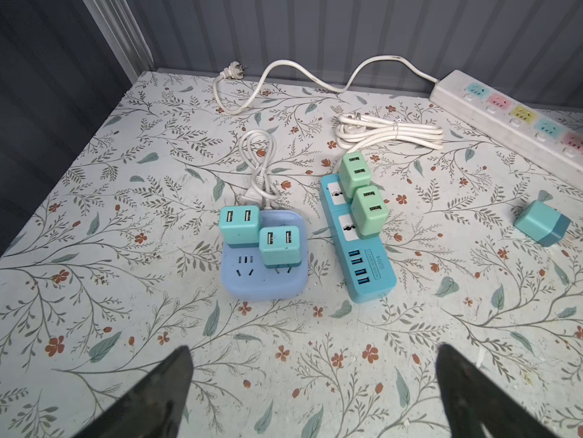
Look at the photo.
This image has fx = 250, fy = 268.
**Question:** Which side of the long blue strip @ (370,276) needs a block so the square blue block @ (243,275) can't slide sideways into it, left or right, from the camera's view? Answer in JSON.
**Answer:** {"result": "left"}

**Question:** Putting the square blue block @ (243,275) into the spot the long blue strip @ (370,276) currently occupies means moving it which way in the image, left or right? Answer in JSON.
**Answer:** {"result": "right"}

